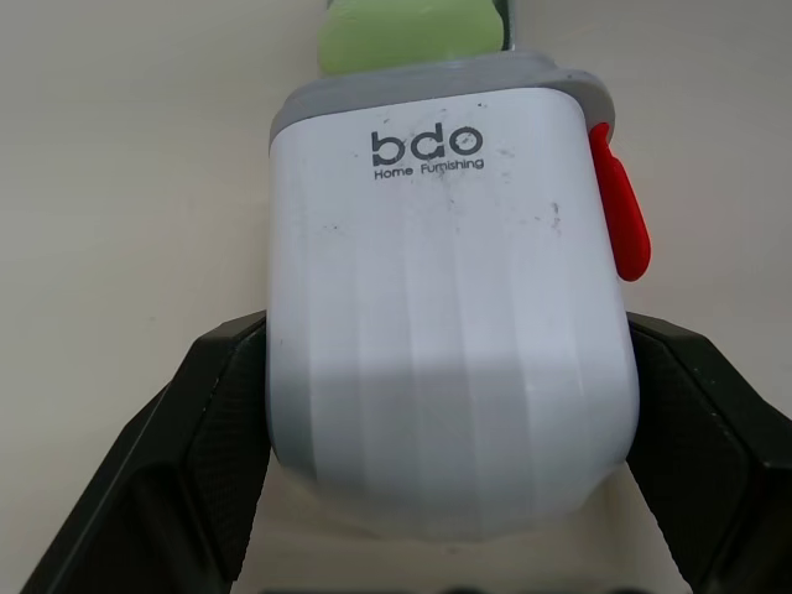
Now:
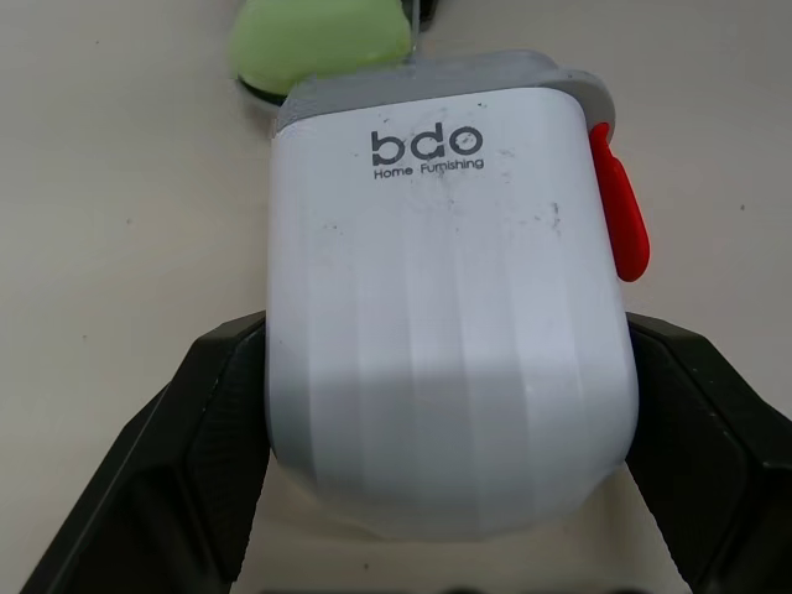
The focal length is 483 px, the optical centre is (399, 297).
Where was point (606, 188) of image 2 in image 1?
on the gripper
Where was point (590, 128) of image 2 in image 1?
on the gripper
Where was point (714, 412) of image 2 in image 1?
on the gripper
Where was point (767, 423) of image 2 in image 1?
on the gripper
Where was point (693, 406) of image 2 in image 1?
on the gripper
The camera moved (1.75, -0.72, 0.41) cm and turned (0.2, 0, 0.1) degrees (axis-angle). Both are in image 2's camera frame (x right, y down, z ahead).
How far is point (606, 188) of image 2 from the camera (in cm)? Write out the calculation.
In image 1: it moves with the camera, so can't triangulate
Depth: about 9.8 cm
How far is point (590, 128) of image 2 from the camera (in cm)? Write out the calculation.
In image 1: it moves with the camera, so can't triangulate
Depth: about 9.9 cm
